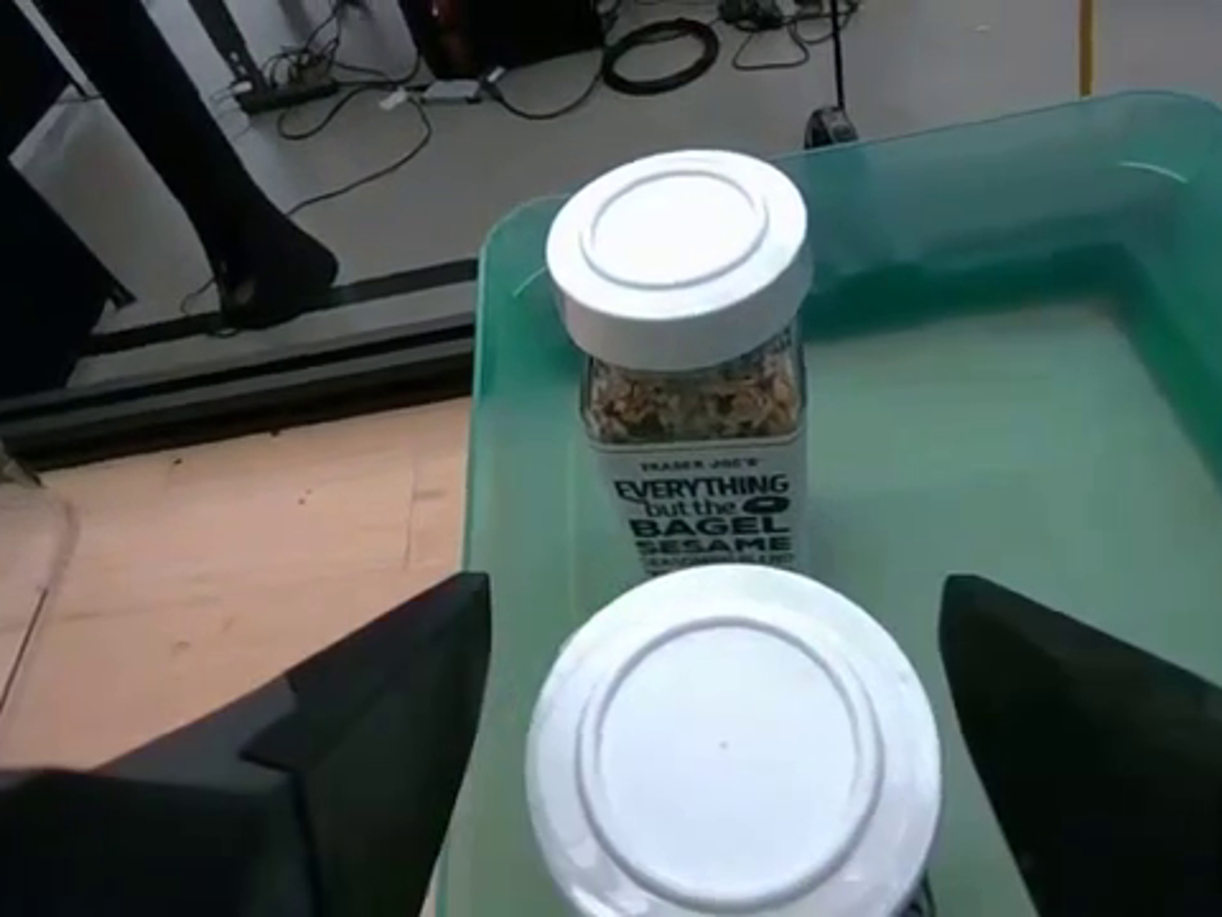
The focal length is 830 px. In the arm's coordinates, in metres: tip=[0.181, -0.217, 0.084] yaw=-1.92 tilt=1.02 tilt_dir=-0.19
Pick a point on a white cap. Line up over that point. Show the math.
White cap: at (731, 742)
Spot straight below the gripper: (718, 602)
Error right in the picture ≈ 0.002 m
Error up in the picture ≈ -0.022 m
Picture right, in the arm's axes = (cos(yaw), sin(yaw)) = (cos(-1.92), sin(-1.92)) = (-0.342, -0.940)
Picture up, in the arm's axes = (-sin(yaw), cos(yaw)) = (0.940, -0.342)
Move = error right × picture right + error up × picture up = 0.002 × (-0.342, -0.940) + (-0.022) × (0.940, -0.342) = (-0.021, 0.006) m
Goal = tip + move = (0.181, -0.217) + (-0.021, 0.006) = (0.160, -0.211) m
Length of the move = √((-0.021)² + 0.006²) = 0.022 m
Already lined up (within 0.02 m)? 0.022 ≥ 0.02, so no
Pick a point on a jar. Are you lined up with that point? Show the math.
Jar: at (675, 240)
Spot straight below the gripper: (718, 602)
Error right in the picture ≈ -0.002 m
Error up in the picture ≈ 0.062 m
Picture right, in the arm's axes = (cos(yaw), sin(yaw)) = (cos(-1.92), sin(-1.92)) = (-0.342, -0.940)
Picture up, in the arm's axes = (-sin(yaw), cos(yaw)) = (0.940, -0.342)
Move = error right × picture right + error up × picture up = -0.002 × (-0.342, -0.940) + 0.062 × (0.940, -0.342) = (0.059, -0.019) m
Goal = tip + move = (0.181, -0.217) + (0.059, -0.019) = (0.240, -0.236) m
Length of the move = √(0.059² + (-0.019)²) = 0.062 m
Lined up (within 0.02 m)? 0.062 ≥ 0.02, so no
